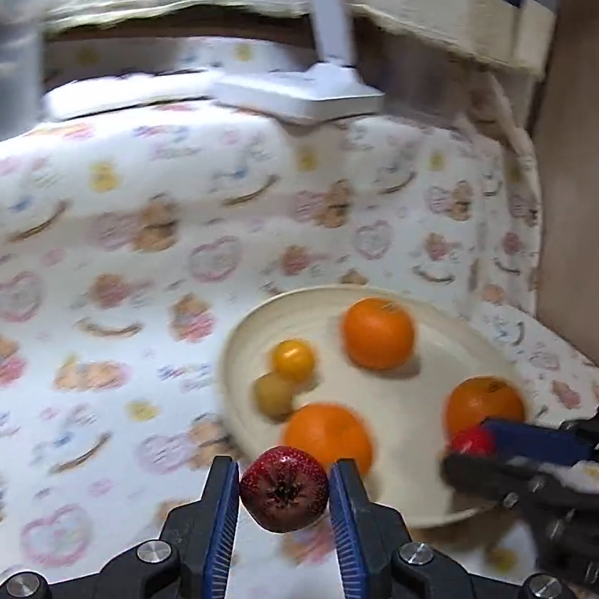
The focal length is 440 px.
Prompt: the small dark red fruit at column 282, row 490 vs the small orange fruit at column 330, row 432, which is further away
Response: small orange fruit

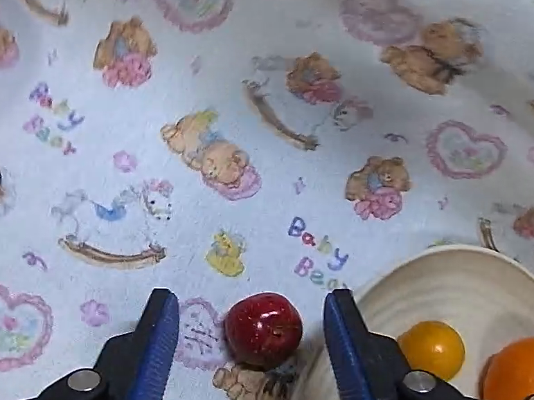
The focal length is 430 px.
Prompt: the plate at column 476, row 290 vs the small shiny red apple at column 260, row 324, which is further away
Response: plate

